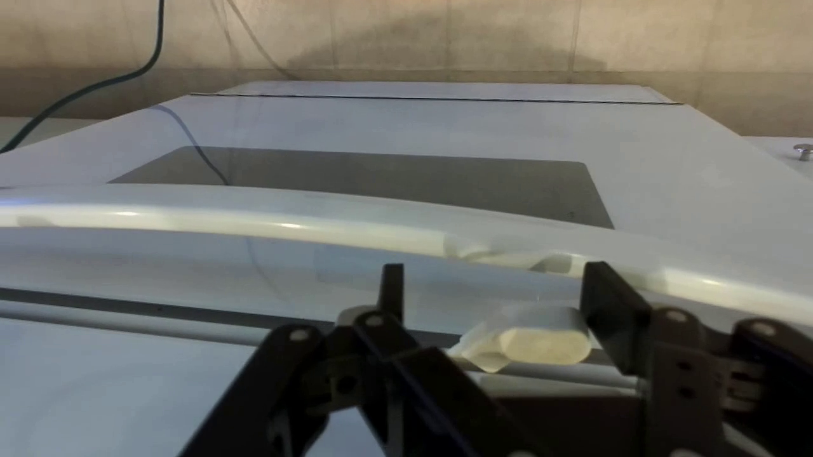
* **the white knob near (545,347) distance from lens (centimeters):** 16.1
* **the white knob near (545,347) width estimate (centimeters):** 1.9
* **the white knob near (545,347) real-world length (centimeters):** 4.8
